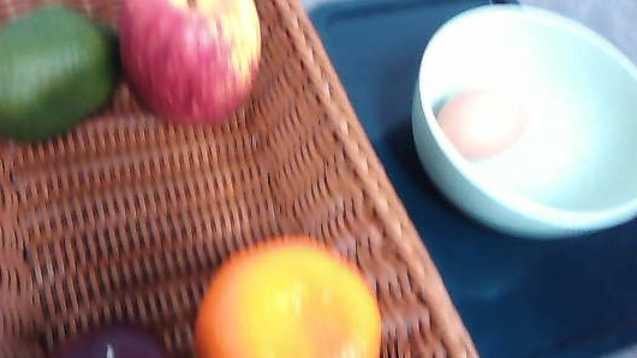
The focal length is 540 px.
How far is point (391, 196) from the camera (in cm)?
24.7
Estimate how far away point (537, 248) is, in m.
0.322
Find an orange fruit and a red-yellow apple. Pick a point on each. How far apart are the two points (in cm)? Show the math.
Orange fruit: pixel (289, 323), depth: about 20.7 cm
Red-yellow apple: pixel (189, 25), depth: about 24.7 cm
Difference in the image plane: about 13.6 cm
Depth difference = 24.7 - 20.7 = 4.0 cm
Straight-line distance = sqrt(difference in the image plane^2 + depth difference^2) = sqrt(13.6^2 + 4.0^2) = 14.2 cm
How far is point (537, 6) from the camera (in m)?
0.409
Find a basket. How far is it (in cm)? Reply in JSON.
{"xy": [103, 224], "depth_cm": 27.6}
